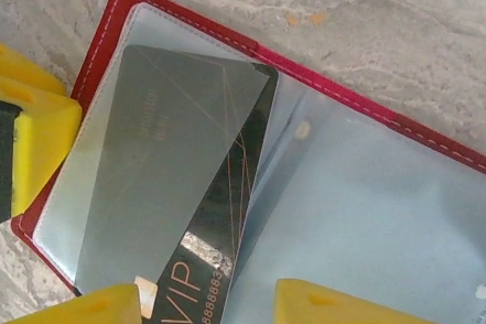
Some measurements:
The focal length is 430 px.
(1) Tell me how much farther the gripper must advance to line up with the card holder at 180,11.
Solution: 0.081 m
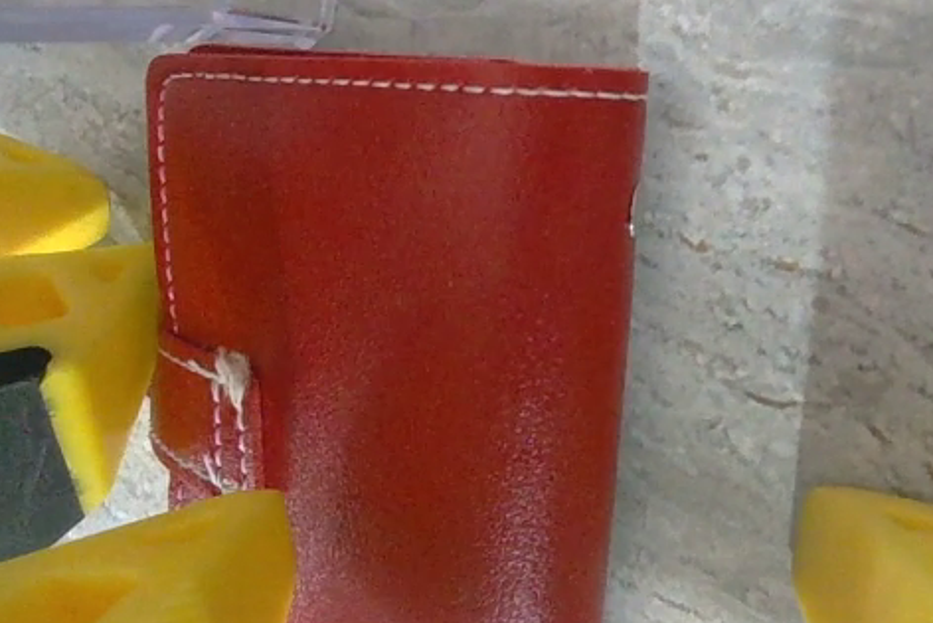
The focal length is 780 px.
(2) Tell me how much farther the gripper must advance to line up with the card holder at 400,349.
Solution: 0.009 m
